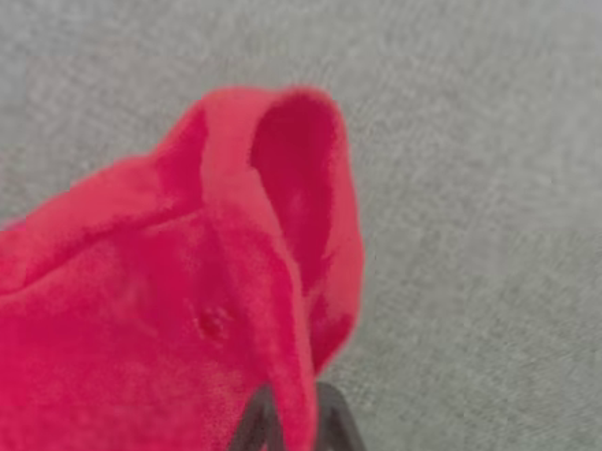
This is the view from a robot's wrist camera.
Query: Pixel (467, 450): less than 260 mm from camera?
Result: Yes.
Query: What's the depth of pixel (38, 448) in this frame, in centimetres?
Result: About 12.1 cm.
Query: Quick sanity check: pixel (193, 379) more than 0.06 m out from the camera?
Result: Yes.
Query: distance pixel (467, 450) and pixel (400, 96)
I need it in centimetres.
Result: About 8.2 cm.
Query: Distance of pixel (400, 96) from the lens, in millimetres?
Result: About 163 mm.
